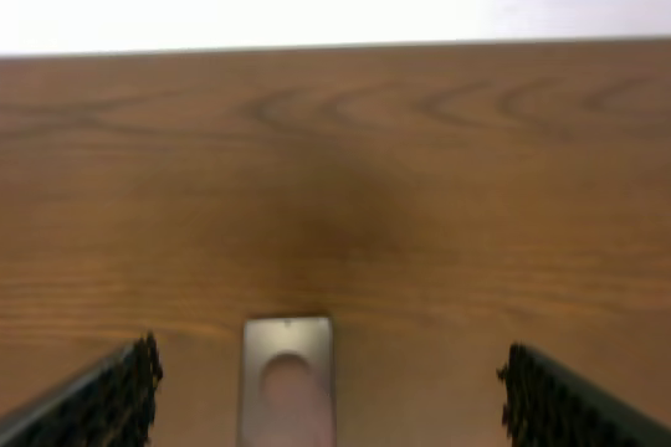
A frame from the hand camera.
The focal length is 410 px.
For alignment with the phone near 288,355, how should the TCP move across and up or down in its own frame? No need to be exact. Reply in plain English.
To line the gripper up with the phone near 288,355 in its own frame, it should move 4 cm left and 19 cm down.

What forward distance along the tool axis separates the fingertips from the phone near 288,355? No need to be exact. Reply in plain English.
Ignoring sideways offset, the phone near 288,355 is ahead of the fingertips along the gripper's axis by 19 cm.

